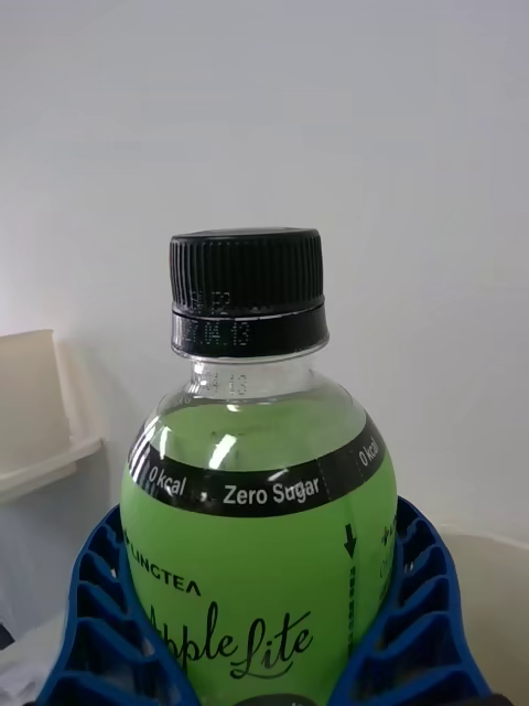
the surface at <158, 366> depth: 22.6in.
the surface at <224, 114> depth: 16.2in.
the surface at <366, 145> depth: 13.2in.
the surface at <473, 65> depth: 11.0in.
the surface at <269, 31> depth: 14.3in.
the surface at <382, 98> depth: 12.6in.
